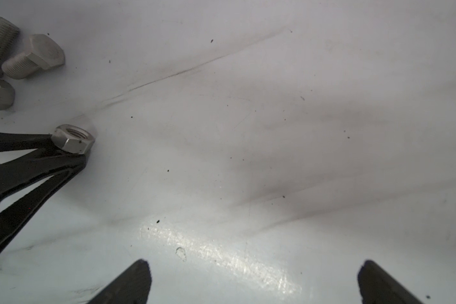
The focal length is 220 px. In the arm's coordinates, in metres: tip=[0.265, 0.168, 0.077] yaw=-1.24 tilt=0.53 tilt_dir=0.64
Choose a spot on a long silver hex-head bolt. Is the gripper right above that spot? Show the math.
Long silver hex-head bolt: at (42, 56)
Going straight down, the gripper lands at: (266, 226)
Error right in the image ≈ -0.178 m
Error up in the image ≈ 0.125 m
Image right, in the arm's axes = (cos(yaw), sin(yaw)) = (cos(-1.24), sin(-1.24)) = (0.325, -0.946)
Image up, in the arm's axes = (-sin(yaw), cos(yaw)) = (0.946, 0.325)
Move = error right * image right + error up * image up = -0.178 * (0.325, -0.946) + 0.125 * (0.946, 0.325) = (0.060, 0.209) m
Target = tip + move = (0.265, 0.168) + (0.060, 0.209) = (0.325, 0.377) m
Distance to move = sqrt(0.060^2 + 0.209^2) = 0.217 m
Lined up (within 0.02 m)? 0.217 >= 0.02, so no
